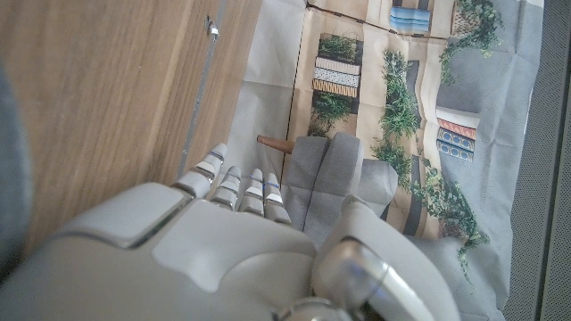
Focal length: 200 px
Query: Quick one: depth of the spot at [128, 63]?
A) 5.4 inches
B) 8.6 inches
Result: A
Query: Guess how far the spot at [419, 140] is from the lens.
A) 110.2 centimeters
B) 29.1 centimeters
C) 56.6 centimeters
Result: C
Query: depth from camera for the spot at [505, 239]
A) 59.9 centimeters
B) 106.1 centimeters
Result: A
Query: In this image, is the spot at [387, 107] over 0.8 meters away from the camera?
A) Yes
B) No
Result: B
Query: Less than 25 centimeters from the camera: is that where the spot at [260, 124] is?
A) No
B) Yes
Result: A
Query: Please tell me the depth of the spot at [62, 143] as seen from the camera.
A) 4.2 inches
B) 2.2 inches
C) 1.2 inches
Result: A
